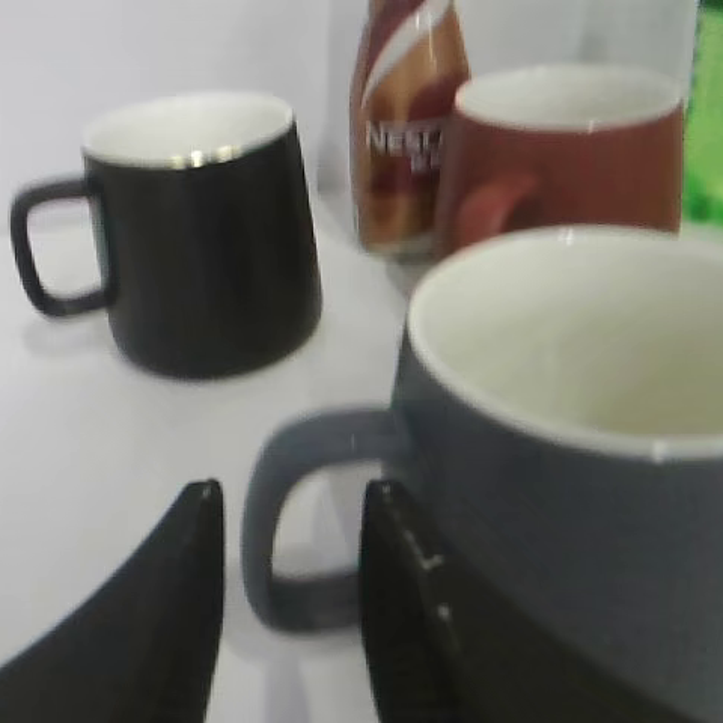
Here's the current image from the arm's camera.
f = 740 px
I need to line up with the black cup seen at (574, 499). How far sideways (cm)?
Centering the tool tip on the black cup seen at (574, 499) calls for a sideways translation of 4.7cm to the right.
